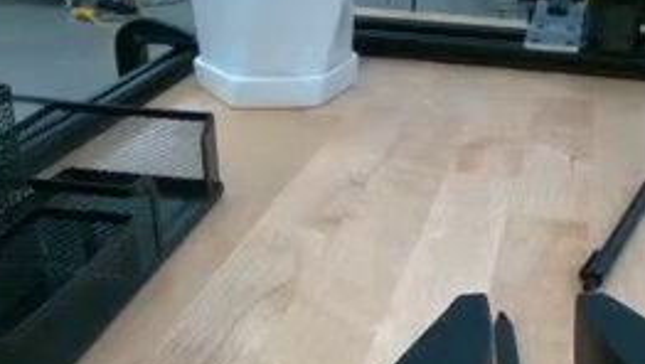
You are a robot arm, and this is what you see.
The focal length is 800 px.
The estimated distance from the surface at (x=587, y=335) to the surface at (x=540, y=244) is 357 mm.
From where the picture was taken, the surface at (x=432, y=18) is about 832 mm away.
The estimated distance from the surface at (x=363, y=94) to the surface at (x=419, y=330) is 321 mm.
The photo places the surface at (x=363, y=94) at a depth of 659 mm.
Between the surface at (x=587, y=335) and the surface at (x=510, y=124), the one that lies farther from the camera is the surface at (x=510, y=124).
